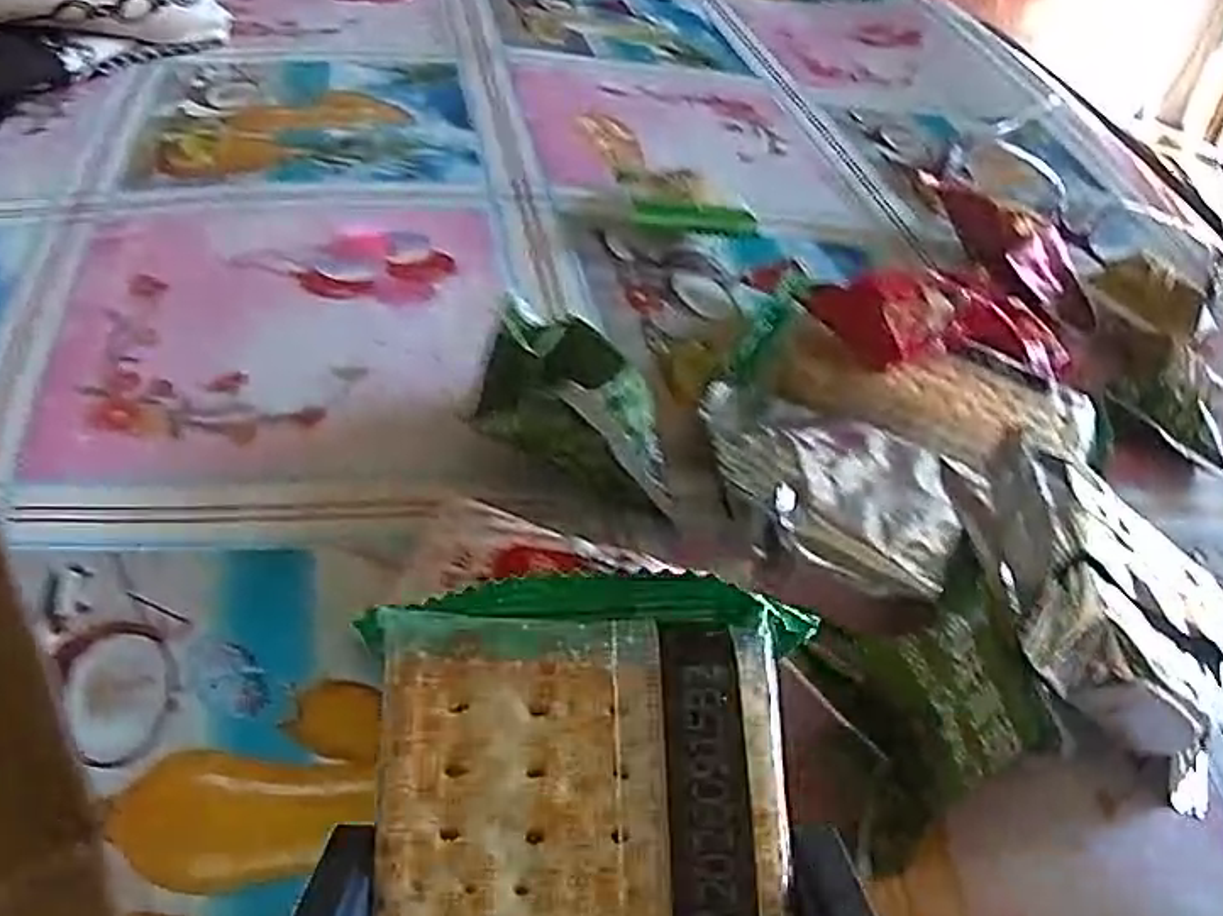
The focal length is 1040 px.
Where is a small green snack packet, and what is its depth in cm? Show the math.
Position in the image: (568, 398)
Opposite edges: (488, 352), (661, 445)
Apparent size = √((661 - 488)² + (445 - 352)²) = 196 px
Real size ≈ 4.3 cm
Depth = focal length × real size / apparent size = 1040 × 4.3 / 196 = 22.8 cm
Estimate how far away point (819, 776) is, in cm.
19.8
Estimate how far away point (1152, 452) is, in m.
0.304
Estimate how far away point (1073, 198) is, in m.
0.422
